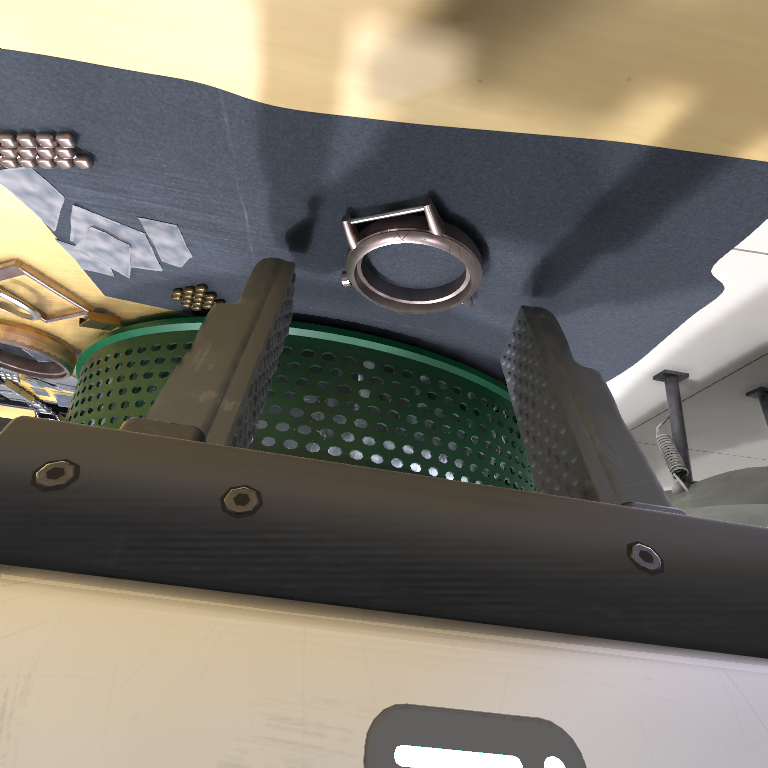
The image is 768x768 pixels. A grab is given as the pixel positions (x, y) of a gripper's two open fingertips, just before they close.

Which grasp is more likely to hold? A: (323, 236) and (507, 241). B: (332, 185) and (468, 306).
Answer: A

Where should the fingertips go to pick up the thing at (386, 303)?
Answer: [[301, 243], [519, 265]]

